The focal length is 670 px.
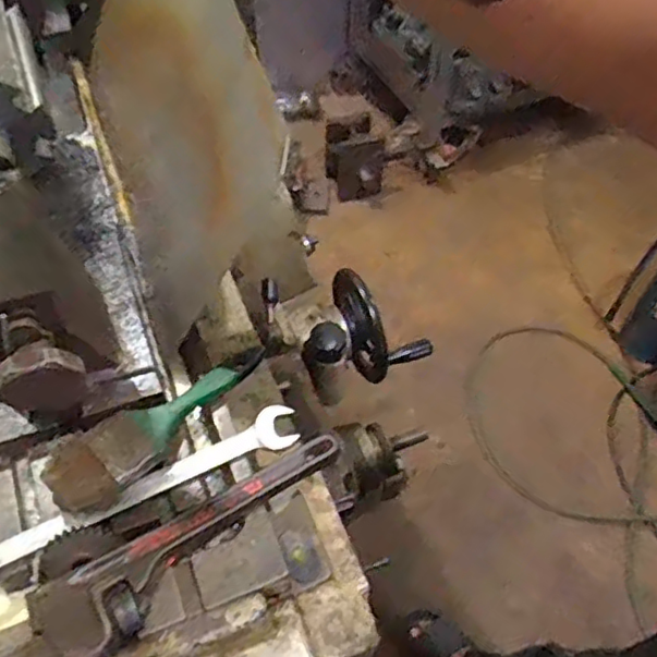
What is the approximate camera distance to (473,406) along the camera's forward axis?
1915 millimetres

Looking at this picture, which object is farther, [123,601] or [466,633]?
[466,633]

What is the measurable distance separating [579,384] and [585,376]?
3.4 cm

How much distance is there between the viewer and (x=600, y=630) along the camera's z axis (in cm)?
150.7

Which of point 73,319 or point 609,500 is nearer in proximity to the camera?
point 73,319

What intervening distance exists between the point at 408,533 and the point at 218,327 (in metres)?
1.05

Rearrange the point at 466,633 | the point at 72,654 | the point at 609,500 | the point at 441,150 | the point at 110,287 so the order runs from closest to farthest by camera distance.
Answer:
the point at 72,654
the point at 110,287
the point at 466,633
the point at 609,500
the point at 441,150

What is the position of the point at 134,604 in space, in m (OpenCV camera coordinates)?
(-0.139, 0.198, 0.490)

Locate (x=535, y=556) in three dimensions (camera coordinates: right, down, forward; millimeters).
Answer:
(513, 565, 1616)

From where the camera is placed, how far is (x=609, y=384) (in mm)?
1953

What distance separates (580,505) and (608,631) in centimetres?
34.7

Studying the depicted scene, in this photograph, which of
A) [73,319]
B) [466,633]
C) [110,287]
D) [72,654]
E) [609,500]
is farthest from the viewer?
[609,500]

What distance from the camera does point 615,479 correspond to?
1805mm

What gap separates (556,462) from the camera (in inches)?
72.57

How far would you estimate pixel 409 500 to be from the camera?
5.439 ft

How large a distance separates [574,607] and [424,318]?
123.1cm

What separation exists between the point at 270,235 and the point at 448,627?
3.474 ft

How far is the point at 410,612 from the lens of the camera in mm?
1551

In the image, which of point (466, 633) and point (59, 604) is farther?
point (466, 633)

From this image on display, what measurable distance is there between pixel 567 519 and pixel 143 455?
4.518 feet

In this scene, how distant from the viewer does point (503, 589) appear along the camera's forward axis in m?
1.57

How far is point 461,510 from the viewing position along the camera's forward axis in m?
1.66

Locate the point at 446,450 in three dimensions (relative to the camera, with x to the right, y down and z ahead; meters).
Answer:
(0.329, 0.341, 1.846)
